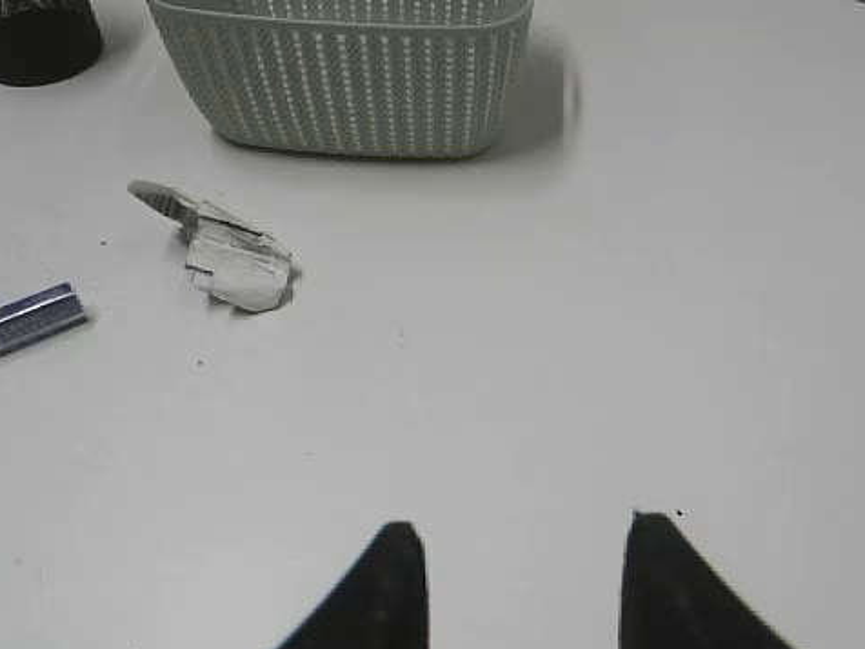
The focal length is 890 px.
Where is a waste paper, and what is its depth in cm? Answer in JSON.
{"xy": [226, 251], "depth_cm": 45.4}
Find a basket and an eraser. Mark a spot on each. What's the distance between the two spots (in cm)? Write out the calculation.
Basket: pixel (344, 73), depth ≈ 45.7 cm
Eraser: pixel (26, 319), depth ≈ 41.2 cm
Difference in the image plane ≈ 18.8 cm
Depth difference = 45.7 − 41.2 = 4.5 cm
Total distance = √(difference in the image plane² + depth difference²) = √(18.8² + 4.5²) = 19.3 cm
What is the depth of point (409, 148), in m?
0.502
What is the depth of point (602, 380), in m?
0.418
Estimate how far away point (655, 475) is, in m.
0.387
